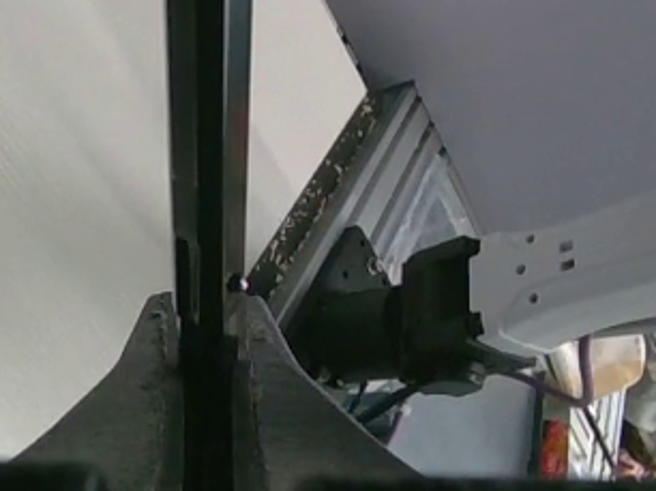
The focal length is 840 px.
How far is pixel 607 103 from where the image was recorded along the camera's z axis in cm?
76.8

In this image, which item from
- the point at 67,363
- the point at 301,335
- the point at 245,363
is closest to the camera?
the point at 245,363

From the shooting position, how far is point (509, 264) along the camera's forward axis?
0.482 m

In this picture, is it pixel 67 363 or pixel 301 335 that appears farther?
pixel 301 335

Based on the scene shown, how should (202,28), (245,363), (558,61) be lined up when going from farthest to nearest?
(558,61) > (245,363) > (202,28)

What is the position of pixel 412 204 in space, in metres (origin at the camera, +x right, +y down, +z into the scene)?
(0.073, -0.037, 0.762)

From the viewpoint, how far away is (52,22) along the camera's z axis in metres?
0.444

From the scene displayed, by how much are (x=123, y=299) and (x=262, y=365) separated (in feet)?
1.188

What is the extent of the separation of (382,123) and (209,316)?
674 millimetres

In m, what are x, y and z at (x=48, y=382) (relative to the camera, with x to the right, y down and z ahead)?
(-0.138, 0.068, 0.400)

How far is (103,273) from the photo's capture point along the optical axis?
445mm

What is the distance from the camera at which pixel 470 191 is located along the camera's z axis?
2.843ft

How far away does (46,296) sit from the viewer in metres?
0.408

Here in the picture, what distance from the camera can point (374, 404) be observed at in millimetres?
624

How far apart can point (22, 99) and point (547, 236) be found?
29.1 cm

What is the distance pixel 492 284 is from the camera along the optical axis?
0.487 meters

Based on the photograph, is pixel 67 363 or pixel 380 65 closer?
pixel 67 363

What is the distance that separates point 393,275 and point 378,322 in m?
0.148

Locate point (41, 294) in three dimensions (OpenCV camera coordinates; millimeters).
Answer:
(-144, 25, 406)

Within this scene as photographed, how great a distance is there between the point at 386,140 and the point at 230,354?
65.3 centimetres

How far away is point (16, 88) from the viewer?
0.413 m

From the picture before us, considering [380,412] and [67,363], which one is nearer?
[67,363]
